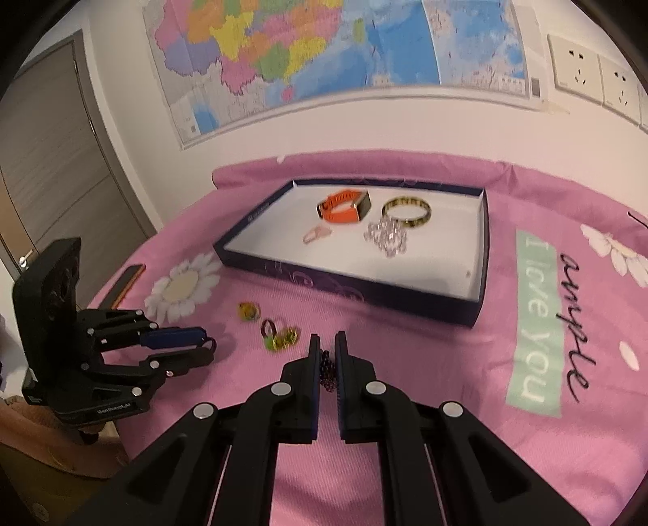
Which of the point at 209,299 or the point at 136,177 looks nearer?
the point at 209,299

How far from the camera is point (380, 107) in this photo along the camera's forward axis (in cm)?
32.1

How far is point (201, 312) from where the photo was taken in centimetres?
25.4

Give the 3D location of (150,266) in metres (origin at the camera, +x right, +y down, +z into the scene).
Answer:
(-0.325, -0.027, 0.379)

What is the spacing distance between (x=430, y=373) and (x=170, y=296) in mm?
319

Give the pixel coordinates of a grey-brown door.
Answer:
[53,161]

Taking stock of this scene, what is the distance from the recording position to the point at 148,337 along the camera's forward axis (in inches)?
6.47

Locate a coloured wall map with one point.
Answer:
(324, 60)

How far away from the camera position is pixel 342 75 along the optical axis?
12.00 inches

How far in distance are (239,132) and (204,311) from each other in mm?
471

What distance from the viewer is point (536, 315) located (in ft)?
0.497

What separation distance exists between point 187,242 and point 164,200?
91.8 centimetres

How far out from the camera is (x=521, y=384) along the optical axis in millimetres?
121

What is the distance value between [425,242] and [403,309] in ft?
0.313

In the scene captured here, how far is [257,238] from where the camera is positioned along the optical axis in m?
0.327

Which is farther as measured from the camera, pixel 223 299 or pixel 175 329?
pixel 223 299

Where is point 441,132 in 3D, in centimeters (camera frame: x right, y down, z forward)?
(17.8, -22.5, 30.0)

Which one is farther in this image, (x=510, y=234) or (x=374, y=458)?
(x=510, y=234)

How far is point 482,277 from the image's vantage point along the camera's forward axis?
0.544 ft
